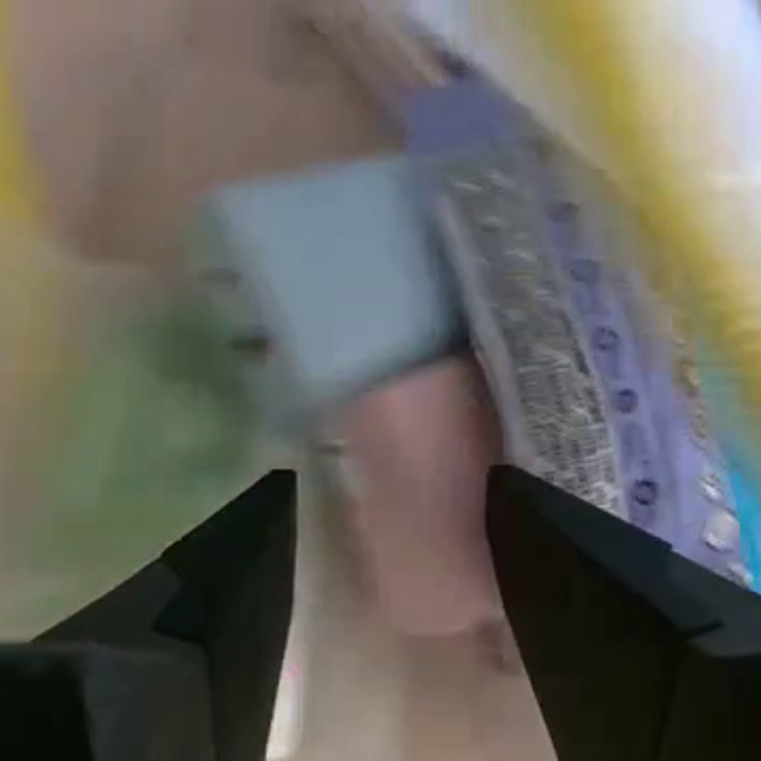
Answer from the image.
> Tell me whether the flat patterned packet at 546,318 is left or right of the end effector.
right
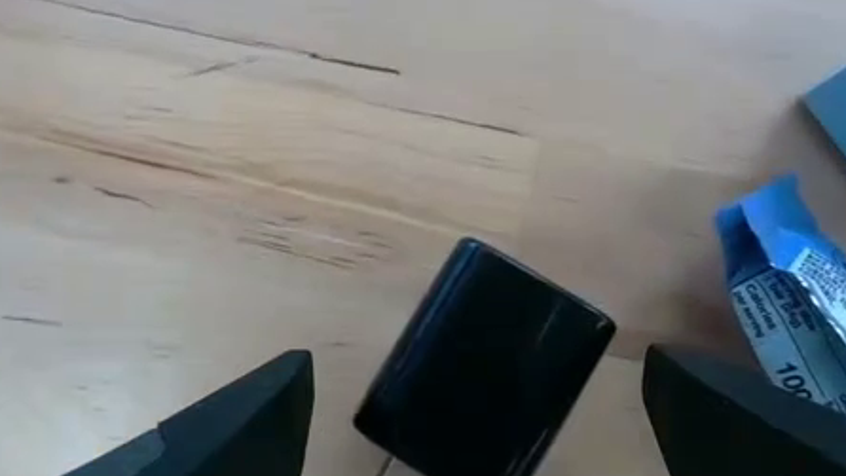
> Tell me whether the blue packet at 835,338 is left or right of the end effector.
right
